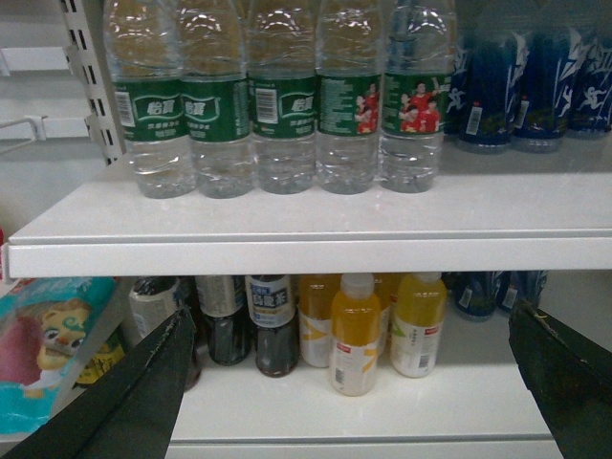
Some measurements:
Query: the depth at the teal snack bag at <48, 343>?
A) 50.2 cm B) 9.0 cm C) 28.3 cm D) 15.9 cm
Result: A
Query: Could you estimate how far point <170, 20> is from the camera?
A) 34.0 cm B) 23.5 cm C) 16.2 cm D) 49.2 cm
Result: A
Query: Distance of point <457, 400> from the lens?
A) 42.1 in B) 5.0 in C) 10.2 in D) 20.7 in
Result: D
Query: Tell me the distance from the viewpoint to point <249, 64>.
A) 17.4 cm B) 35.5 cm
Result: B
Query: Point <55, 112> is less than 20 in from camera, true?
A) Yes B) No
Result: B
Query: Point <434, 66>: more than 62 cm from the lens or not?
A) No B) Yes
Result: A
